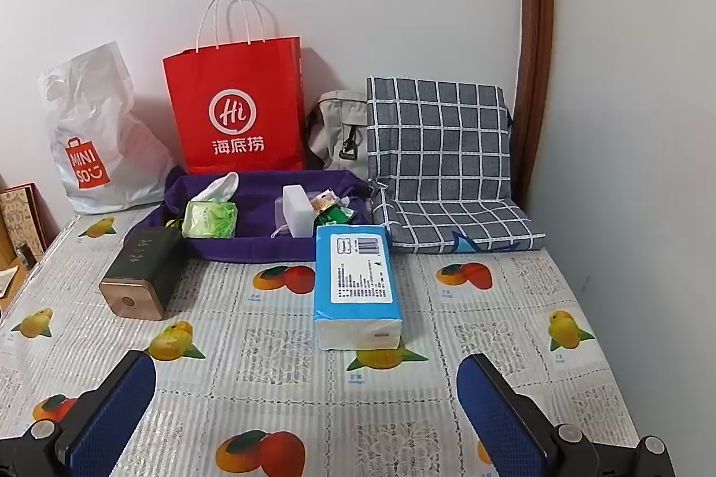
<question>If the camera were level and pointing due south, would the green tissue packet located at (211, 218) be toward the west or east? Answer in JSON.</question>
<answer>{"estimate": "east"}</answer>
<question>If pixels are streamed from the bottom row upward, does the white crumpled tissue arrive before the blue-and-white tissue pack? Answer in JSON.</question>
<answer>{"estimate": "no"}</answer>
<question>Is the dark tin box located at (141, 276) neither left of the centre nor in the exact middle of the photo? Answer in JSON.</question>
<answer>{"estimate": "no"}</answer>
